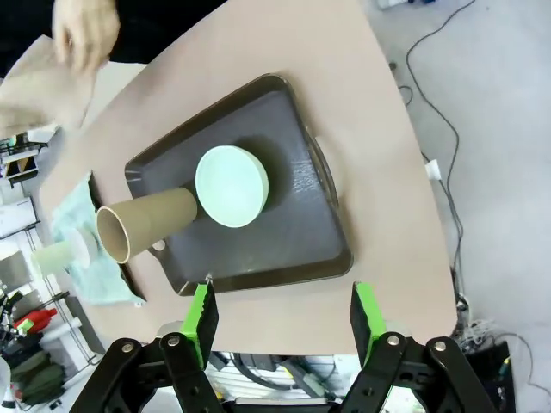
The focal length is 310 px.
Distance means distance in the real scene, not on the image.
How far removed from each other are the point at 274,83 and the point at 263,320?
1.313ft

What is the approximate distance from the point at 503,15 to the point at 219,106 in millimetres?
1186

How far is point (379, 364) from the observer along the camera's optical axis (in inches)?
3.44

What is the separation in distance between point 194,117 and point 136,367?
41.8 cm

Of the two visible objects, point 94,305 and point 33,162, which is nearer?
point 94,305

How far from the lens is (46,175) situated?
8.780ft

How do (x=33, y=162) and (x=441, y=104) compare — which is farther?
(x=33, y=162)

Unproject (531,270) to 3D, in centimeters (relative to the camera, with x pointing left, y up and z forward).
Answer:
(-111.0, -25.3, 104.1)

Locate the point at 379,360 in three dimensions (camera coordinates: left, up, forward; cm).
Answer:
(-3.2, -4.7, 8.9)

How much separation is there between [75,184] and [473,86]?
139.4cm

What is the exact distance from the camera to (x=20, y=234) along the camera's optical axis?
313.3 cm

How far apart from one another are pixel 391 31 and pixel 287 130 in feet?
3.223

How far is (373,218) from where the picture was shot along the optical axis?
0.398m

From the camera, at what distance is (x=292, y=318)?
0.514 m

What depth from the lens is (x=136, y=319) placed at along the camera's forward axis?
78.6cm

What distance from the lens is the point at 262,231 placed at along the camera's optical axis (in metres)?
0.481

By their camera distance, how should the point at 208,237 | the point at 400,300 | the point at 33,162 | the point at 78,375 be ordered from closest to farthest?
the point at 400,300 → the point at 208,237 → the point at 33,162 → the point at 78,375

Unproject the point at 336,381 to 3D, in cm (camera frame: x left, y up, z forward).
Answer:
(-14.4, -42.8, 70.6)

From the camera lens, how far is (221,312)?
1.946 feet

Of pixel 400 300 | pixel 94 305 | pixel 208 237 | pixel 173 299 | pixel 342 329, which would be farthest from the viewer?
pixel 94 305

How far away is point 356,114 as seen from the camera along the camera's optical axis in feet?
1.201

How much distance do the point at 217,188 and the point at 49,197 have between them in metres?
0.805

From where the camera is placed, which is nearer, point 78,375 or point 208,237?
point 208,237
